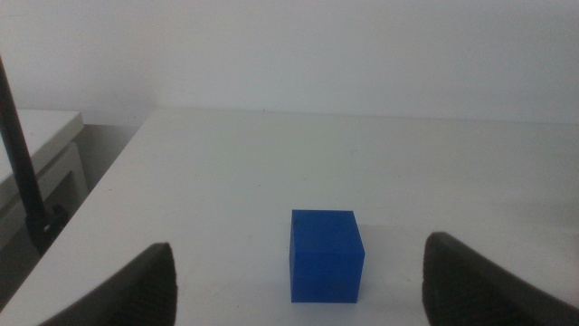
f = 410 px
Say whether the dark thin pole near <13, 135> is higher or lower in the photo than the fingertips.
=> higher
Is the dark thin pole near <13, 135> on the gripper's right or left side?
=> left
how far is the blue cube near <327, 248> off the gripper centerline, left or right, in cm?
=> right by 2.2 centimeters
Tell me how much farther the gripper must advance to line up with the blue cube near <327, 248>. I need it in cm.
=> 14.6 centimeters
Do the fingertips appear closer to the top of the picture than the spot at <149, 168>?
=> no
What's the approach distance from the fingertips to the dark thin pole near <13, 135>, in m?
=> 0.302 meters
